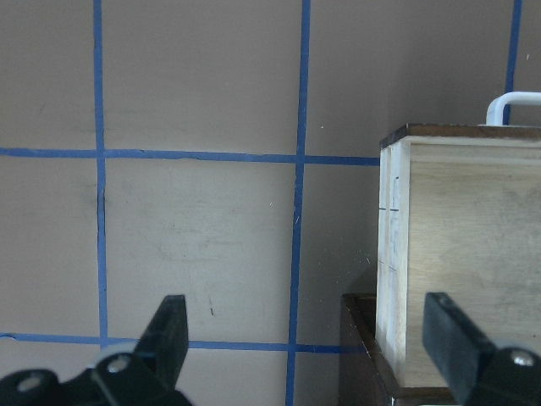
The z-distance from the camera to point [175, 264] is 484mm.
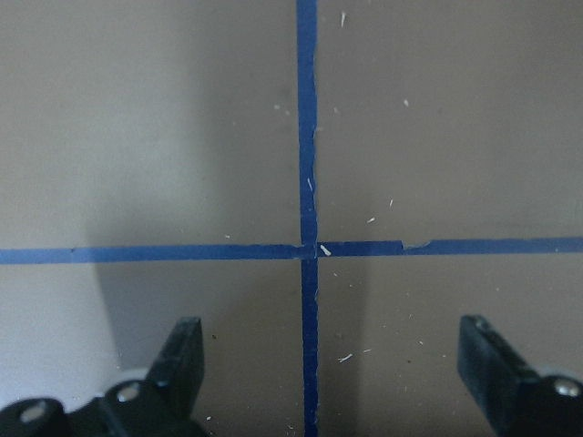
The z-distance from the camera to point [125, 391] is 98mm.
